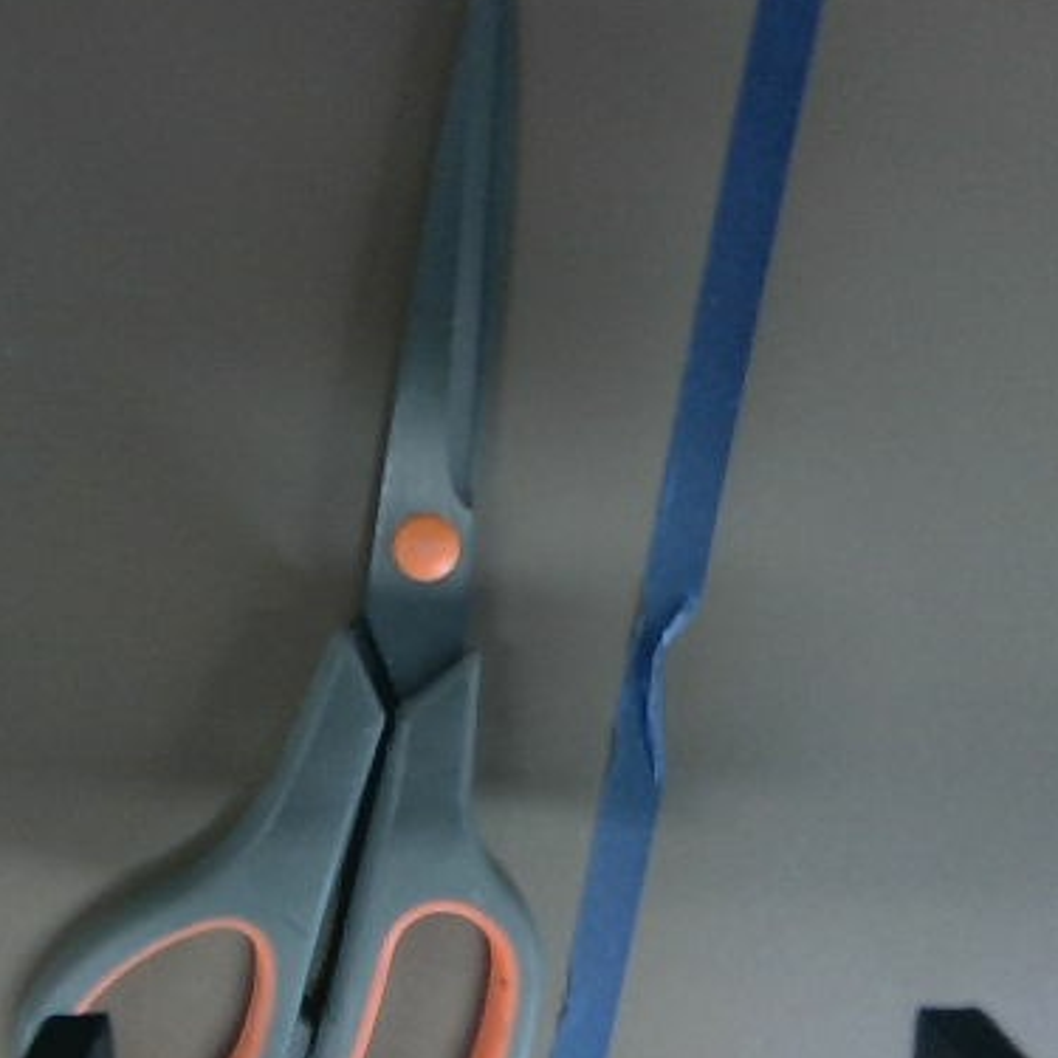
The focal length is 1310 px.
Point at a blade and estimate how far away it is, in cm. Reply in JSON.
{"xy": [424, 548], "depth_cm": 19.5}
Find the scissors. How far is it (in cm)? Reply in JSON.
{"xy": [354, 850], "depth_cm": 20.5}
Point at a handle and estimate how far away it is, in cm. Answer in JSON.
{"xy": [424, 867], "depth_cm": 20.3}
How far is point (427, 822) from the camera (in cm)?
20.1
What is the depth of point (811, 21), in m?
0.192
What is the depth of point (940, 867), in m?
0.225
